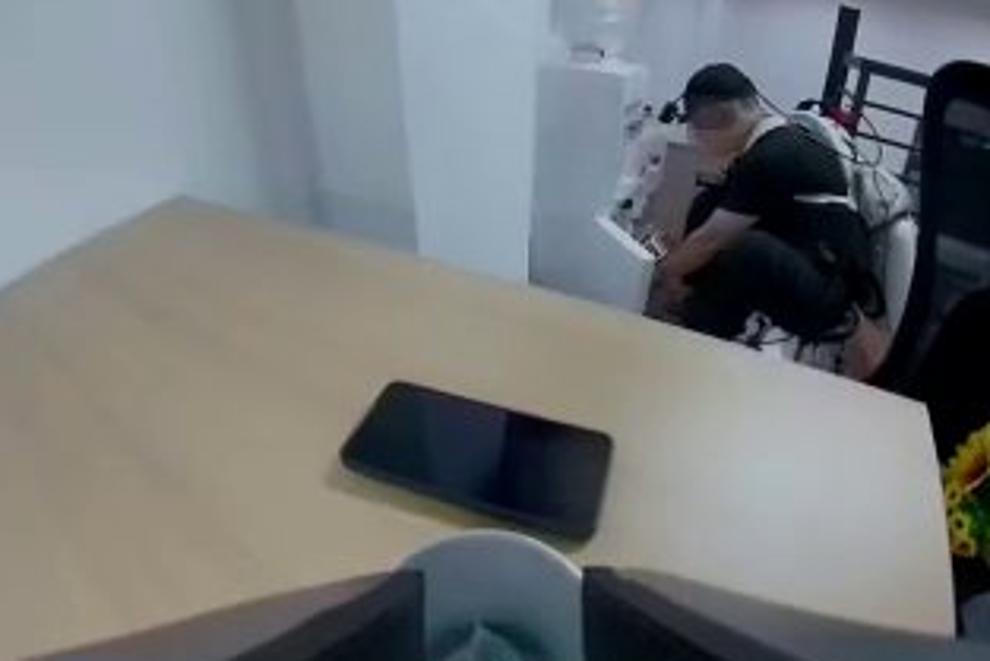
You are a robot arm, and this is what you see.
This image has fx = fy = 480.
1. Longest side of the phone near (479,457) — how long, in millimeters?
161 millimeters
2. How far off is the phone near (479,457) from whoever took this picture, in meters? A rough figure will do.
0.29 meters
